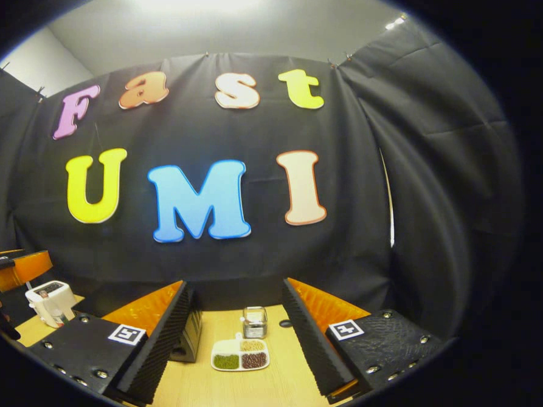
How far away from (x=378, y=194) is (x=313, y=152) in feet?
1.117

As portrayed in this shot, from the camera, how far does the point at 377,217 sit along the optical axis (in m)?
0.725

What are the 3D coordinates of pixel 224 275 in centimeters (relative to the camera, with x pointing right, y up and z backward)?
(-15.4, -28.9, -62.4)

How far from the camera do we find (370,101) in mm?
668

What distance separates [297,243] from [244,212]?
0.229 metres

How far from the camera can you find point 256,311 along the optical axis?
1.704 ft

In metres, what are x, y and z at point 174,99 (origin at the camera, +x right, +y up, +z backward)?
(-0.339, 0.447, -0.559)

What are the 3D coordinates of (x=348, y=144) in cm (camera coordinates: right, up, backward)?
(32.7, 26.7, -71.8)

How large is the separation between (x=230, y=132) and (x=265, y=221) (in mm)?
367

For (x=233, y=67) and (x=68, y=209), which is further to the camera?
(x=233, y=67)

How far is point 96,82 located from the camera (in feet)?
1.451

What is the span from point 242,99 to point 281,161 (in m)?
0.309

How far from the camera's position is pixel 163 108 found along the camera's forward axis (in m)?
0.550

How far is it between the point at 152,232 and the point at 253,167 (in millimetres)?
429

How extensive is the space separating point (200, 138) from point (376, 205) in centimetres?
73.2

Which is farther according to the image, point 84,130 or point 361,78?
point 361,78

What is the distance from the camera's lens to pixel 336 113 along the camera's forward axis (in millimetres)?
722

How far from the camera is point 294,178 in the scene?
671mm

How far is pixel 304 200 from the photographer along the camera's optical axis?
0.680 meters

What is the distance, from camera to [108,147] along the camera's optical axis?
0.494 m
